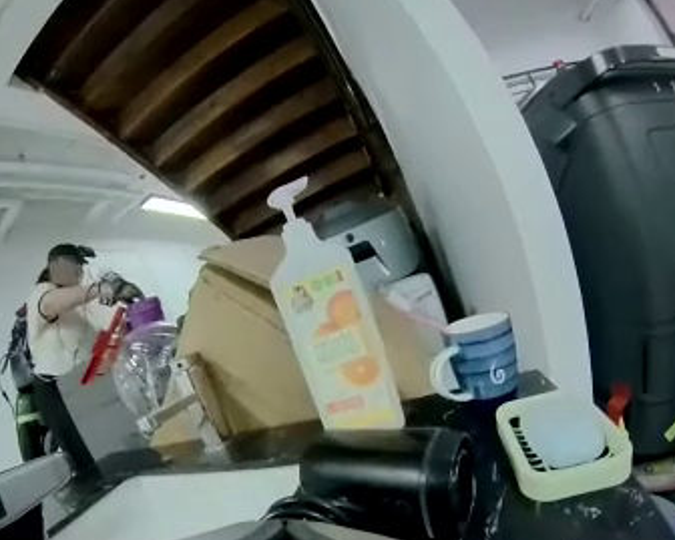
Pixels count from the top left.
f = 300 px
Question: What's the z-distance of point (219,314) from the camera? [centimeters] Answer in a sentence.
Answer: Point (219,314) sits about 43.4 cm away.

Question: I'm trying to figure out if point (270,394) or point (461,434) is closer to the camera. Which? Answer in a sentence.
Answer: Point (461,434) is nearer the lens.

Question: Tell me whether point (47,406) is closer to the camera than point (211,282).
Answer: no

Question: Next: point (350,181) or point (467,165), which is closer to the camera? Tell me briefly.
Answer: Point (467,165), I think.

